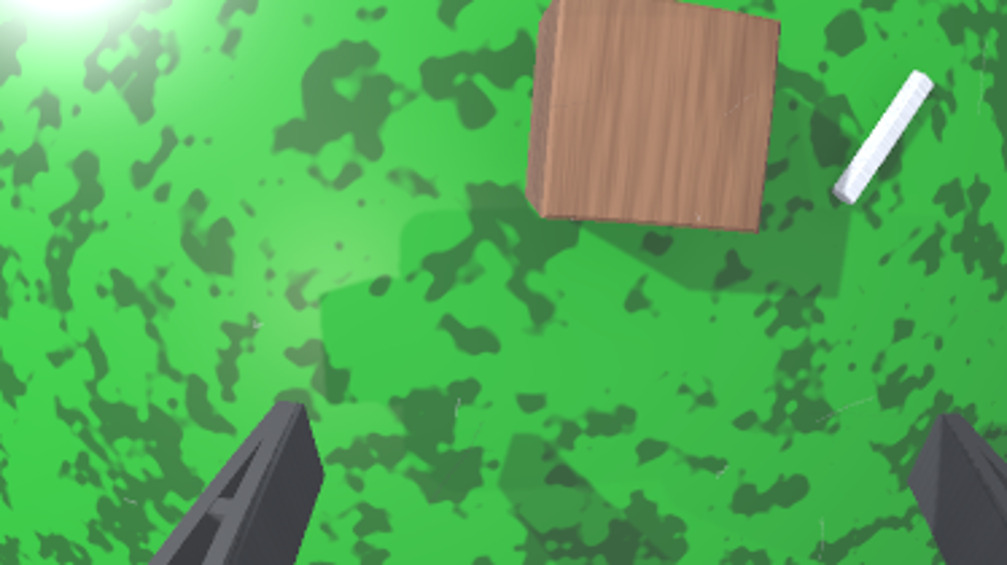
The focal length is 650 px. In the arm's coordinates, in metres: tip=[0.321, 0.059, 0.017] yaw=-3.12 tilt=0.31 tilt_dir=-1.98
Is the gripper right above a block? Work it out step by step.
Block: pixel (650, 111)
Where the gripper would land: (584, 353)
Gap right in the picture ≈ 0.002 m
Gap up in the picture ≈ 0.049 m
Picture right, in the arm's axes = (cos(yaw), sin(yaw)) = (cos(-3.12), sin(-3.12)) = (-1.000, -0.022)
Picture up, in the arm's axes = (-sin(yaw), cos(yaw)) = (0.022, -1.000)
Move = gap right × picture right + gap up × picture up = 0.002 × (-1.000, -0.022) + 0.049 × (0.022, -1.000) = (-0.001, -0.049) m
Goal = tip + move = (0.321, 0.059) + (-0.001, -0.049) = (0.320, 0.010) m
Distance to move = √((-0.001)² + (-0.049)²) = 0.049 m
Lined up (within 0.02 m)? 0.049 ≥ 0.02, so no
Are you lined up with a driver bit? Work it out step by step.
Driver bit: pixel (881, 138)
Where the gripper would land: (584, 353)
Gap right in the picture ≈ 0.062 m
Gap up in the picture ≈ 0.050 m
Picture right, in the arm's axes = (cos(yaw), sin(yaw)) = (cos(-3.12), sin(-3.12)) = (-1.000, -0.022)
Picture up, in the arm's axes = (-sin(yaw), cos(yaw)) = (0.022, -1.000)
Move = gap right × picture right + gap up × picture up = 0.062 × (-1.000, -0.022) + 0.050 × (0.022, -1.000) = (-0.061, -0.051) m
Goal = tip + move = (0.321, 0.059) + (-0.061, -0.051) = (0.260, 0.008) m
Distance to move = √((-0.061)² + (-0.051)²) = 0.080 m
Lined up (within 0.02 m)? 0.080 ≥ 0.02, so no
